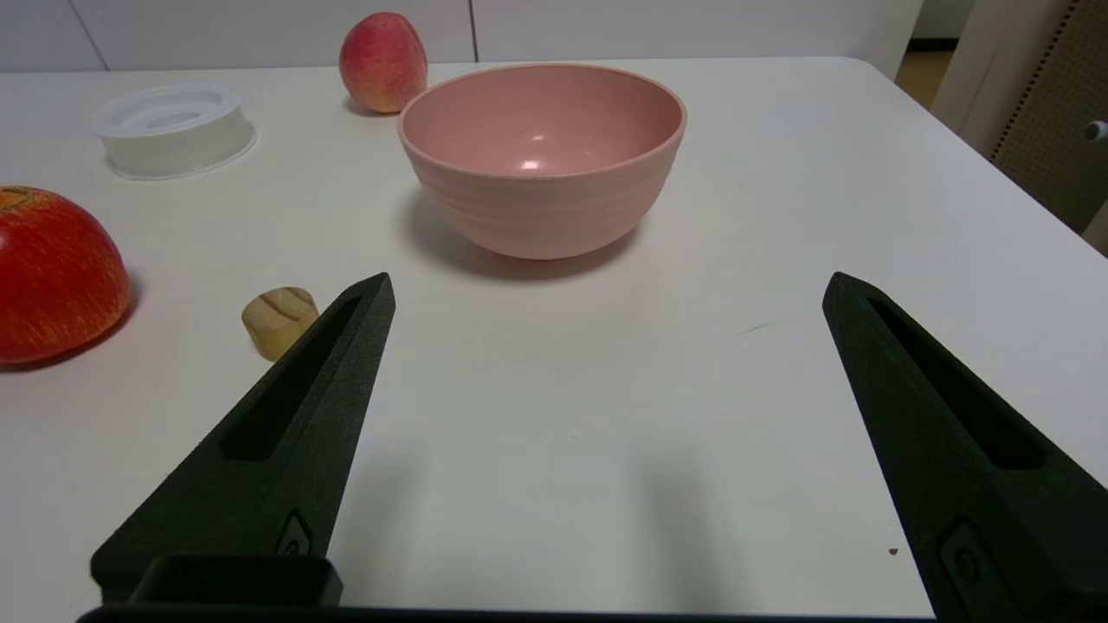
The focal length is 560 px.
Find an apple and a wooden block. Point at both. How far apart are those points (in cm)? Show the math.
Apple: at (54, 271), depth: about 24.9 cm
Wooden block: at (280, 319), depth: about 25.6 cm
Gap across the image: about 10.0 cm
Depth gap = 25.6 - 24.9 = 0.7 cm
Total distance = sqrt(gap across the image^2 + depth gap^2) = sqrt(10.0^2 + 0.7^2) = 10.0 cm
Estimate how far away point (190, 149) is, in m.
0.41
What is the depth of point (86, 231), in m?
0.26
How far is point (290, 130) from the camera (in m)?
0.47
